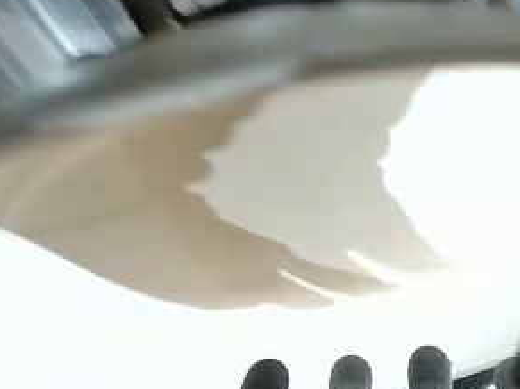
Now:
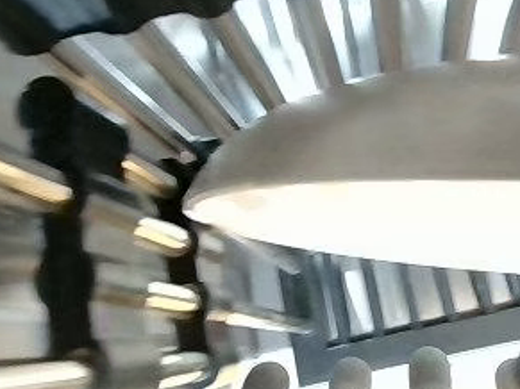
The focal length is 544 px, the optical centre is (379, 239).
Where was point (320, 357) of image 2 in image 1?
out of view
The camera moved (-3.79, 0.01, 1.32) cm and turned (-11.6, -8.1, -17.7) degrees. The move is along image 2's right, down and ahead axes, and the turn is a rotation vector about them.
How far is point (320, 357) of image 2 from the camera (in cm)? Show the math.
Match in image 1: out of view, so can't triangulate
Estimated depth ≈ 27.7 cm
